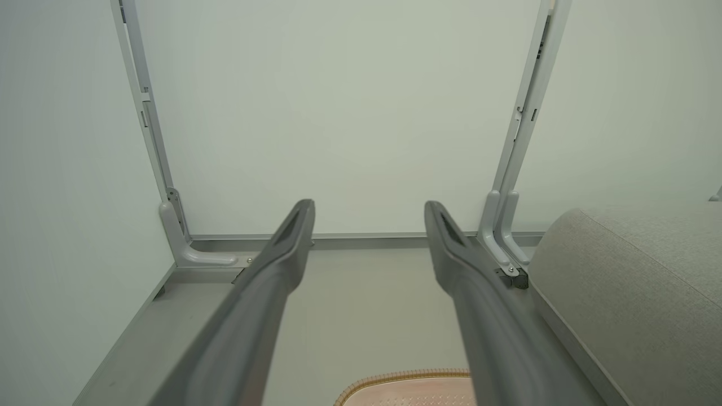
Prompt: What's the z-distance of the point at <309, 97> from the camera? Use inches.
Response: The camera is 27.5 in from the point at <309, 97>.

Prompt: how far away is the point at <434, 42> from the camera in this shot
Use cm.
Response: Somewhere near 67.6 cm.

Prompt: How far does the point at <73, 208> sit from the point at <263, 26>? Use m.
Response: 0.508 m

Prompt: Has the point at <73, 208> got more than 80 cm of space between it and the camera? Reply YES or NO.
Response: NO

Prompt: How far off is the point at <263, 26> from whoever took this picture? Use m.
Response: Roughly 0.619 m.

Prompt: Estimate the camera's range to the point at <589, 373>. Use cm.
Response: Roughly 52.1 cm.

